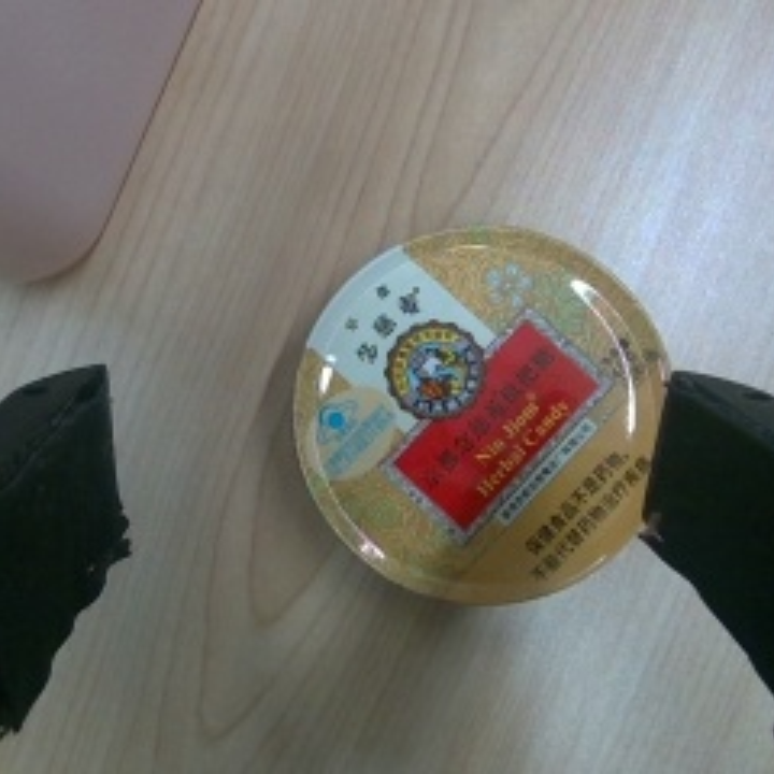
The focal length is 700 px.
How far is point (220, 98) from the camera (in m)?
0.157
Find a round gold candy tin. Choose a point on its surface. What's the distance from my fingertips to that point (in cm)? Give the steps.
Where the fingertips would meet: at (379, 434), depth ≈ 11.4 cm
Round gold candy tin: at (482, 378), depth ≈ 12.8 cm
Forward = object depth - fingertip depth = 12.8 - 11.4 = 1.4 cm
Right of the fingertips ≈ 2.0 cm
Down from the fingertips ≈ -0.9 cm
Distance = √(forward² + right² + down²) = √(1.4² + 2.0² + (-0.9)²) = 2.6 cm
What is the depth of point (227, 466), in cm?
15.4
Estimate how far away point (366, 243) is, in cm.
15.3
